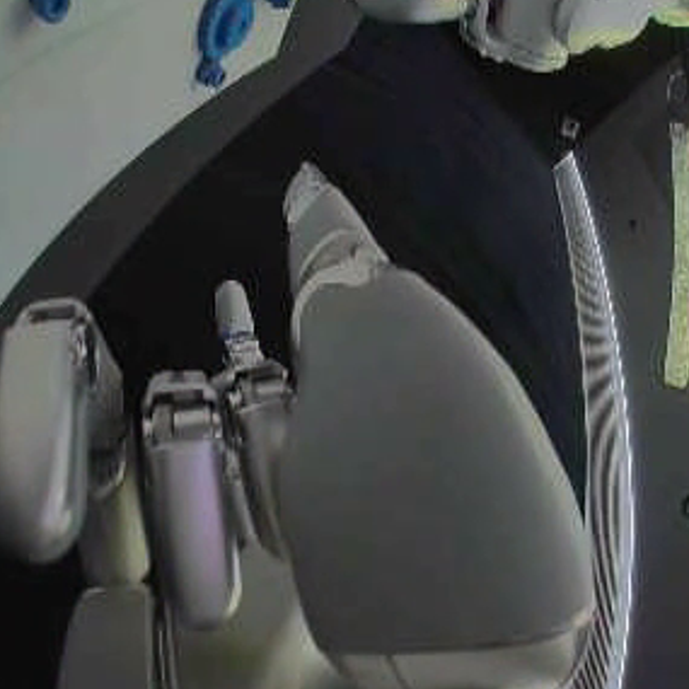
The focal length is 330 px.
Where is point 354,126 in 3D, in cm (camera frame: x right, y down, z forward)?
(4.0, -64.1, 110.1)

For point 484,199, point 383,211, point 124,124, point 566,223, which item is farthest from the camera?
point 566,223

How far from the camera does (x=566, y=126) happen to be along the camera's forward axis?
227.5 cm

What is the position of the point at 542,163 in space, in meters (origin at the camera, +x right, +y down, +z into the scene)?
(1.670, -1.205, 2.290)

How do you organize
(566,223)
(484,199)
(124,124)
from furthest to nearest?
(566,223) → (484,199) → (124,124)

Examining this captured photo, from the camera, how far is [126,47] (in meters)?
0.134

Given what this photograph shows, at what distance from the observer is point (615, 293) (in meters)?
1.507

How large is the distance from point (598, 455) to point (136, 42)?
1.849 metres

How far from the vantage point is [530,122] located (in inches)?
93.83

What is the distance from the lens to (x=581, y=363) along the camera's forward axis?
1.548 meters

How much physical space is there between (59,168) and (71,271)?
0.101 meters

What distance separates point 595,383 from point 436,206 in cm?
115.1

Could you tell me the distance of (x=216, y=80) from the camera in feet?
0.747

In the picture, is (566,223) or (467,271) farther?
(566,223)

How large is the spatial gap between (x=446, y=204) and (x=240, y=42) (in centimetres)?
117.1

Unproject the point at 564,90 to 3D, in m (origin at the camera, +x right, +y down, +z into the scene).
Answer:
(1.907, -1.727, 2.110)

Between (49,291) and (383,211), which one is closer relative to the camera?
(49,291)

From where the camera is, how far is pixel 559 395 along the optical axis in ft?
4.379

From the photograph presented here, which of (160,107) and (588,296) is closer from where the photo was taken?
(160,107)

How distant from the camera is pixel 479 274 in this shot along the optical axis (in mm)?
1230

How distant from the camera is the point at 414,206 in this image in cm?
113.3

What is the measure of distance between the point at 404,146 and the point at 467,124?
73.5 cm

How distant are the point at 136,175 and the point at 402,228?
92.6 centimetres
